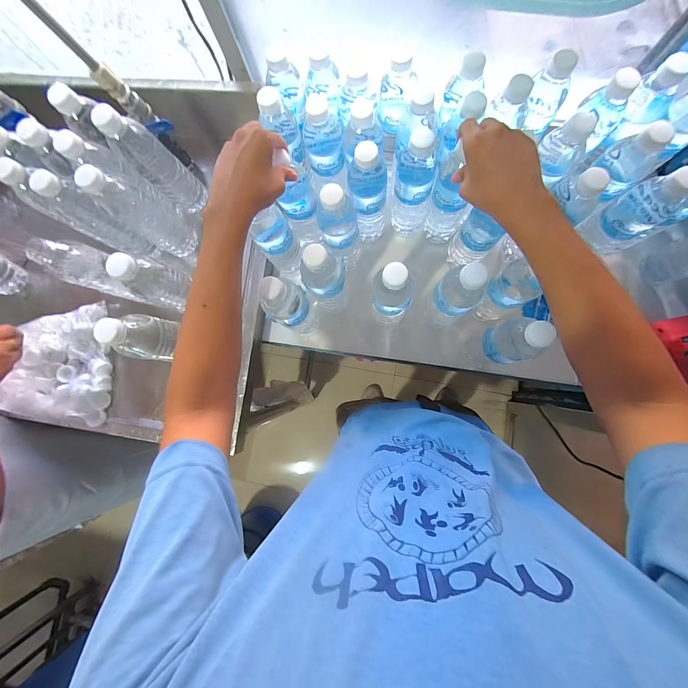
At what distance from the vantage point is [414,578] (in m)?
0.204

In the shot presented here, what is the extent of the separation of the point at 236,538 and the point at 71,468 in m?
0.619

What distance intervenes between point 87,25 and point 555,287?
0.844 m

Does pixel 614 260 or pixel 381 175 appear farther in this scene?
pixel 614 260

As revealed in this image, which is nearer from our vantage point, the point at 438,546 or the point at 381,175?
the point at 438,546

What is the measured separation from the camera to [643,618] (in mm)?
178

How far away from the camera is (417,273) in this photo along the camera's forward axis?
58.4 cm

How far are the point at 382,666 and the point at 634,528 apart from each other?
0.671ft

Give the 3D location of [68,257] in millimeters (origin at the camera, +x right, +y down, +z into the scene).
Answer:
(-395, -124, 429)

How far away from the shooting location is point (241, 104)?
1.740ft

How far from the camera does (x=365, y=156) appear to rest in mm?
397

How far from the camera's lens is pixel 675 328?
473 mm

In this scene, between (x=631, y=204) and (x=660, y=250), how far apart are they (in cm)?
19.4

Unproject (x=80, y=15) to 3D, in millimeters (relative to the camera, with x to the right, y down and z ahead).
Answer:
(-440, -548, 499)

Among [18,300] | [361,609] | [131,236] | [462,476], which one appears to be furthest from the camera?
[18,300]

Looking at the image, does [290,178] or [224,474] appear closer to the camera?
[224,474]

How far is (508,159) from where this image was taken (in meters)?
0.320

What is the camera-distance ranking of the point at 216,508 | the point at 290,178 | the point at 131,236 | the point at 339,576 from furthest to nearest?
1. the point at 131,236
2. the point at 290,178
3. the point at 216,508
4. the point at 339,576

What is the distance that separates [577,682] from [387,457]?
0.703ft

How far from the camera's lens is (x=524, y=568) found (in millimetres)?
201

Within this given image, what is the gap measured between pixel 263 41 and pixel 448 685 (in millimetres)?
720

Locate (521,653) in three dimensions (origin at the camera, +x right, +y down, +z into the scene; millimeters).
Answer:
(91, 158, 153)

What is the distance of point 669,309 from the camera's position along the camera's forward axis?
54.3cm
